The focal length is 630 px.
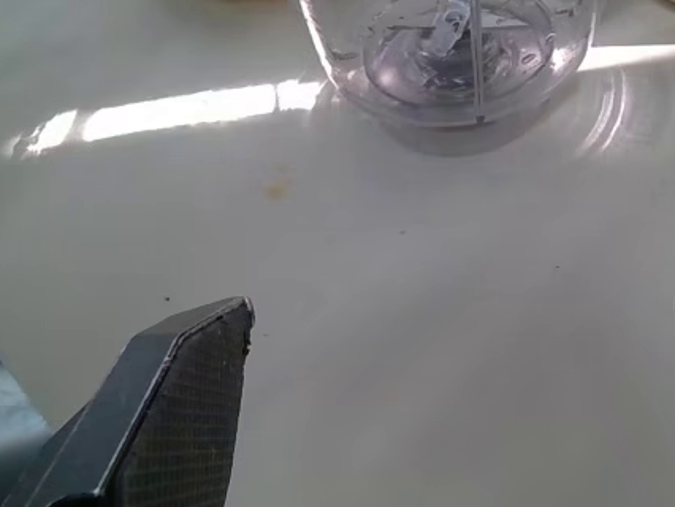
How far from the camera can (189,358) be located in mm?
79

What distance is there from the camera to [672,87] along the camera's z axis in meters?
0.228

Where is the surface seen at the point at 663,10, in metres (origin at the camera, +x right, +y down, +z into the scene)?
(0.131, -0.098, 0.244)

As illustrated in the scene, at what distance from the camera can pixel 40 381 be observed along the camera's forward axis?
224 millimetres

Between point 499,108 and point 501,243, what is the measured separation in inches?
2.44

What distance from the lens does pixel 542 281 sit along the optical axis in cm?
19.0

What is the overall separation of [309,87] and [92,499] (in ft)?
0.748

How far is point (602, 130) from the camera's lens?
0.224 metres

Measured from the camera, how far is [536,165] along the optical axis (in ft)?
0.727

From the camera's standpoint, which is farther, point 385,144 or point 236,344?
point 385,144

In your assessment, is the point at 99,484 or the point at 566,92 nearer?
the point at 99,484

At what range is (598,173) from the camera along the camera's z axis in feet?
0.703

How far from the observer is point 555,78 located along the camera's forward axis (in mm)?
240

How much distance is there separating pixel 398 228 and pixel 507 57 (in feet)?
0.290

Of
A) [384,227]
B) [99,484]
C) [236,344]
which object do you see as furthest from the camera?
[384,227]

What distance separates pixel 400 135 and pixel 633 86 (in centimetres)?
9.0

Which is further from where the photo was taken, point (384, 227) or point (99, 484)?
point (384, 227)

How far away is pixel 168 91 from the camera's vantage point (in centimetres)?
28.8

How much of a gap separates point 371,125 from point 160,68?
4.38 inches

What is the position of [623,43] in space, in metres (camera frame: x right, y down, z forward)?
(0.113, -0.083, 0.242)

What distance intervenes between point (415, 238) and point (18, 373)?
14.7cm

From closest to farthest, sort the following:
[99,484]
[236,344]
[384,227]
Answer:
[99,484] → [236,344] → [384,227]

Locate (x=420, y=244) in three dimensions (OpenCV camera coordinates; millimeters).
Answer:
(29, -3, 213)
